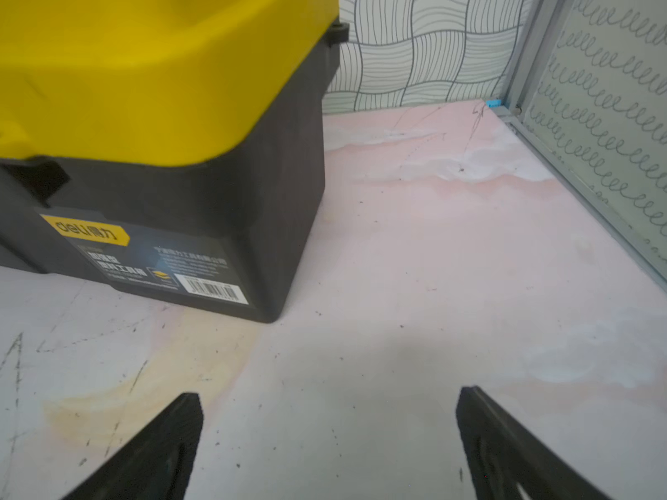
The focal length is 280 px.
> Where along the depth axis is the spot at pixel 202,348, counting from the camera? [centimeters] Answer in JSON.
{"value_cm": 18.3}
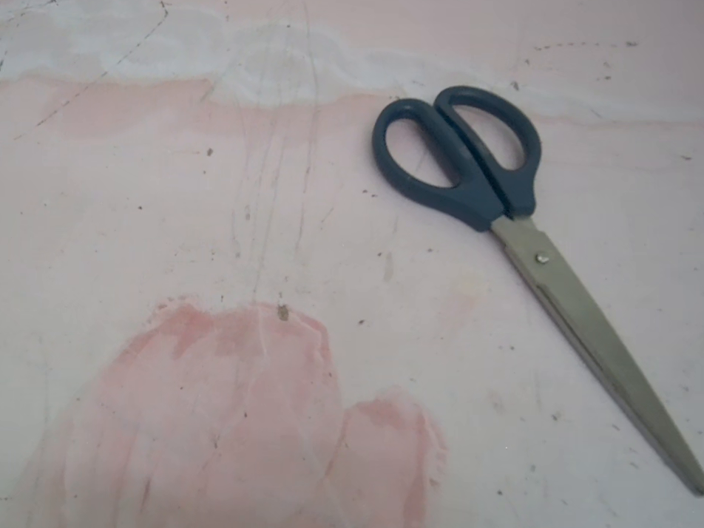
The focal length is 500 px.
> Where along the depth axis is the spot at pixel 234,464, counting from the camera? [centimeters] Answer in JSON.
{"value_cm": 14.1}
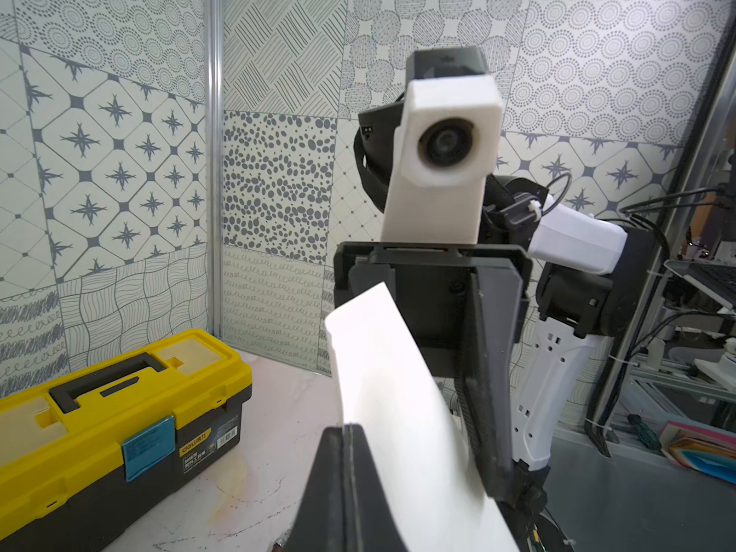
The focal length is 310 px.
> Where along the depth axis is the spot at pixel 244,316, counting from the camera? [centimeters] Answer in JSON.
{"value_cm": 93.1}
